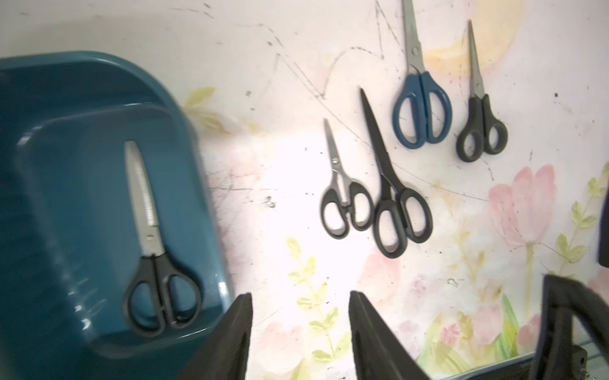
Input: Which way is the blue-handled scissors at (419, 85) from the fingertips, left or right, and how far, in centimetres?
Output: right 11.9 cm
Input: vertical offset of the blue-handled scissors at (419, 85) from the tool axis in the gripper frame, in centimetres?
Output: up 7.6 cm
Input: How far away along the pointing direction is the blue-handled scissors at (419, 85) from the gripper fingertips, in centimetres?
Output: 17.1 cm
